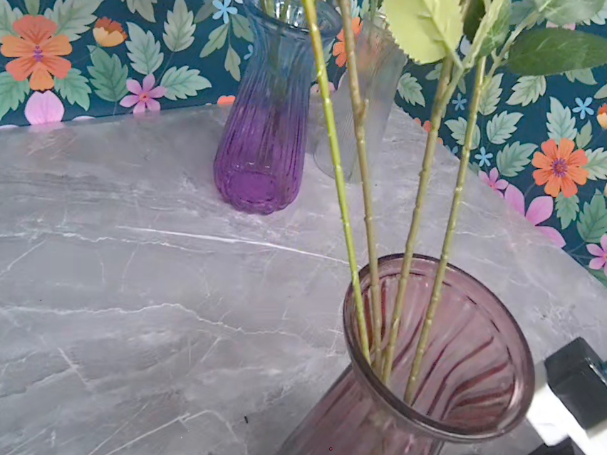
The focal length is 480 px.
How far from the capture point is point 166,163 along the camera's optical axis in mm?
602

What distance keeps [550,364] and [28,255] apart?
0.45m

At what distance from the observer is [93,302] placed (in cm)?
44.6

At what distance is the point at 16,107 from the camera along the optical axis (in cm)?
59.6

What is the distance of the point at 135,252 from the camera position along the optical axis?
1.629ft

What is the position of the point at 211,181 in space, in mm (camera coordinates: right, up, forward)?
(-112, 54, 598)

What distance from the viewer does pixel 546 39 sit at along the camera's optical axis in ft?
0.74

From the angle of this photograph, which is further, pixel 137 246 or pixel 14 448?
pixel 137 246

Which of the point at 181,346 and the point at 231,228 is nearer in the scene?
the point at 181,346

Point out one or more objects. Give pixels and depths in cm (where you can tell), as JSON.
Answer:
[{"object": "purple vase", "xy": [263, 134], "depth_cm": 51.8}, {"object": "flowers", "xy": [424, 193]}]

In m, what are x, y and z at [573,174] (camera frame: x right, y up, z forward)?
(0.419, 0.077, 0.703)

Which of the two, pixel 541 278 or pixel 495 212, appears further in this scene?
pixel 495 212

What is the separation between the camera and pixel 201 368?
42.6 cm

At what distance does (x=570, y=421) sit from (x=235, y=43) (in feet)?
2.08

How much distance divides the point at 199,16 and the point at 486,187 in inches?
19.43

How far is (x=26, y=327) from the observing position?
41.7 cm

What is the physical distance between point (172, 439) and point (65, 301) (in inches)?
6.06

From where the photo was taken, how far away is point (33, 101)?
23.68 inches
